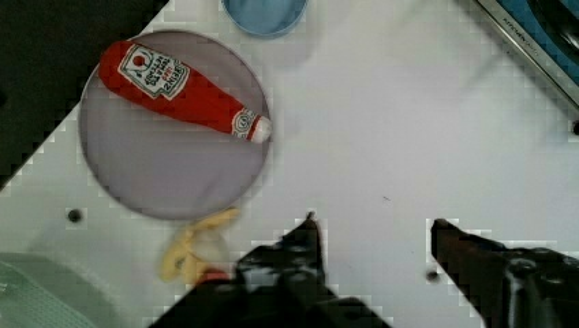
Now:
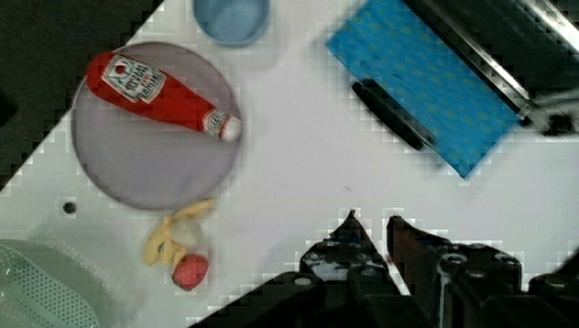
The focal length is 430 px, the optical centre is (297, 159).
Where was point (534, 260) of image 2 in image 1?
hidden
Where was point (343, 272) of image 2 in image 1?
on the gripper
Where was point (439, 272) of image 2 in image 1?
on the gripper
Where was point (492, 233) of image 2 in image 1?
hidden
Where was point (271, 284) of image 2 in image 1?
on the gripper
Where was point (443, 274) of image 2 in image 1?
on the gripper
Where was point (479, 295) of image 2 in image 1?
on the gripper
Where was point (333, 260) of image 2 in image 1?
on the gripper
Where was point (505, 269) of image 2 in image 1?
on the gripper
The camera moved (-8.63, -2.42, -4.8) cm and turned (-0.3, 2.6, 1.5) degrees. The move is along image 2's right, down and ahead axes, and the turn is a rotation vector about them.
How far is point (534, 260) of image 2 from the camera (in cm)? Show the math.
Match in image 1: hidden, so can't triangulate
Estimated depth ≈ 61.6 cm
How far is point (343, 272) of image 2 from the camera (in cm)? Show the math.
Match in image 1: it moves with the camera, so can't triangulate
Estimated depth ≈ 11.6 cm
